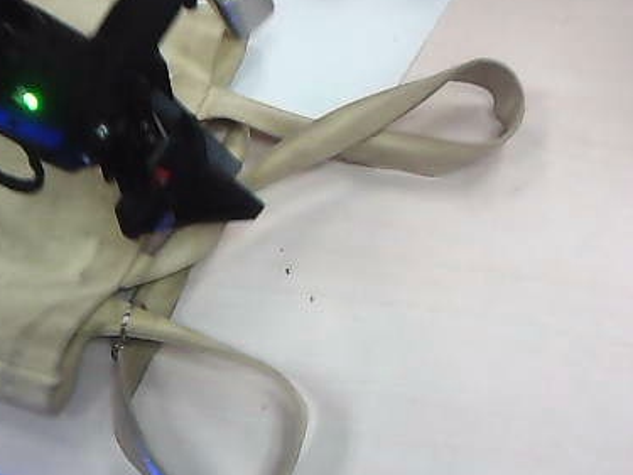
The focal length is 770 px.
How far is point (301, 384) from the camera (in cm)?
41.5
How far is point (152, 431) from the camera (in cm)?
41.2
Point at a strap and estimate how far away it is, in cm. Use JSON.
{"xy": [122, 322], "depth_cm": 42.9}
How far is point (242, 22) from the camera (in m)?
0.336
